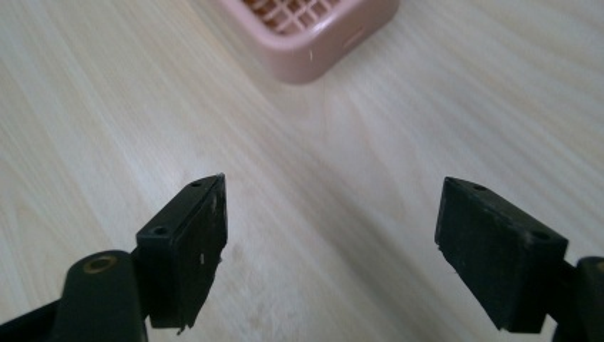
pixel x=412, y=285 distance to camera - 5.8 inches.
pixel x=433, y=109 camera range - 6.3 inches.
dist pixel x=433, y=109 to pixel x=230, y=237 - 5.0 inches.
estimated depth of pixel x=294, y=194 - 6.4 inches.
sensor-to-pixel x=238, y=200 distance - 6.6 inches.
pixel x=230, y=237 camera range - 6.5 inches.
pixel x=66, y=26 camera depth - 8.0 inches.
pixel x=466, y=77 z-depth - 6.3 inches.
